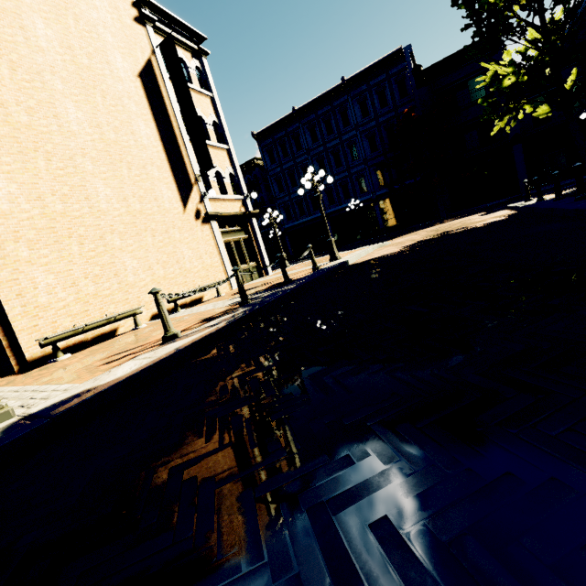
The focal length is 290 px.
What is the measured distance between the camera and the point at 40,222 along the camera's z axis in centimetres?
745

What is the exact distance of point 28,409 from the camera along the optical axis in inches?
123

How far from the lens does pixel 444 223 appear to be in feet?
55.0

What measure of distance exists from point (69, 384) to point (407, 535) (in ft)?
14.3

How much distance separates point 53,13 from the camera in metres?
8.65

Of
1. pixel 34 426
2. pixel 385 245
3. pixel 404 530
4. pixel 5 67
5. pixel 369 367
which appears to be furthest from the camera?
pixel 385 245

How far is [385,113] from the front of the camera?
24.6 meters

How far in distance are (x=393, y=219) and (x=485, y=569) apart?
92.7ft

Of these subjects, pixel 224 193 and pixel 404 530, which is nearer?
pixel 404 530

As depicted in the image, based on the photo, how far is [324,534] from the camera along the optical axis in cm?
98

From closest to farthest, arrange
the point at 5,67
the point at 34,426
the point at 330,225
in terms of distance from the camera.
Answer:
the point at 34,426 → the point at 5,67 → the point at 330,225

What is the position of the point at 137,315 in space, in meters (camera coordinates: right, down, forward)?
(-4.84, 0.70, 9.13)

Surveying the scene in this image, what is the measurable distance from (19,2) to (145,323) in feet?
30.7

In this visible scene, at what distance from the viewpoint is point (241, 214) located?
47.4ft

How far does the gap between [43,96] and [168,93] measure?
496cm

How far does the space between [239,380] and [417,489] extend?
5.82ft

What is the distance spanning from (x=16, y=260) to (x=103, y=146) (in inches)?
177

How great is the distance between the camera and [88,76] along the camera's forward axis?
9.20 meters

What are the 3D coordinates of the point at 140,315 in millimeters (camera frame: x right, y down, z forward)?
(-4793, 705, 9211)

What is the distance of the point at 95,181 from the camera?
8.79 m

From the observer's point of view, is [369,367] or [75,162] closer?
[369,367]

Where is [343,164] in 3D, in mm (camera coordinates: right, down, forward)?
(4753, -12033, 27406)

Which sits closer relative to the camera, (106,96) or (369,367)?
(369,367)
